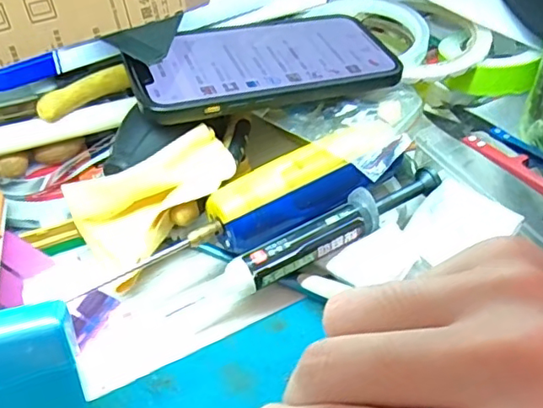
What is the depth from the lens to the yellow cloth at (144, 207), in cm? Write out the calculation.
Edge pixels: (79, 232), (235, 162)
Actual size parallel to the image plane ~ 8.7 cm
Apparent size = sqrt((235 - 79)**2 + (232 - 162)**2) = 171 px
Focal length ~ 570 px
Depth = focal length * actual size / apparent size = 570 * 8.7 / 171 = 29.0 cm
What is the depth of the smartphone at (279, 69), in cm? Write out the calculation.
Edge pixels: (132, 87), (385, 46)
Actual size parallel to the image plane ~ 14.2 cm
Apparent size = sqrt((385 - 132)**2 + (87 - 46)**2) = 256 px
Depth = focal length * actual size / apparent size = 570 * 14.2 / 256 = 31.6 cm
